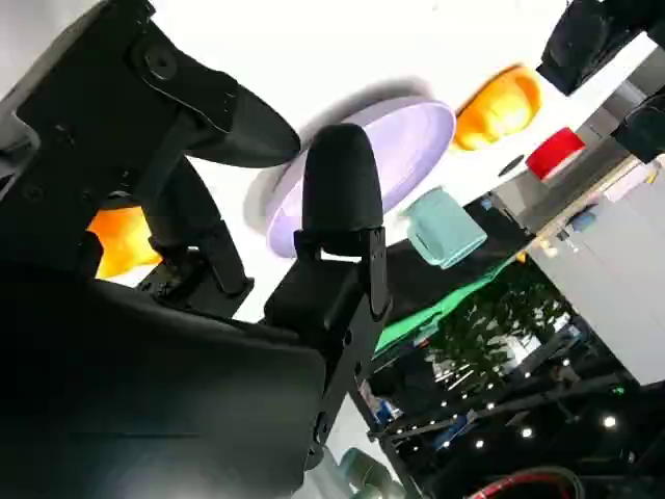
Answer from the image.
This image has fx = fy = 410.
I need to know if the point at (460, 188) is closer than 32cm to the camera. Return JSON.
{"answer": false}
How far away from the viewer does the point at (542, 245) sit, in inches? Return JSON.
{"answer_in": 97.4}
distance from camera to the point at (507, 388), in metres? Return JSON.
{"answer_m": 4.159}
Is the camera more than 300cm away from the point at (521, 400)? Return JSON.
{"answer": true}
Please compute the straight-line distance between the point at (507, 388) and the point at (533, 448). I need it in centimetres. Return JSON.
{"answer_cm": 66.0}
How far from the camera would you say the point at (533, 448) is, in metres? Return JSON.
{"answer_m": 4.116}
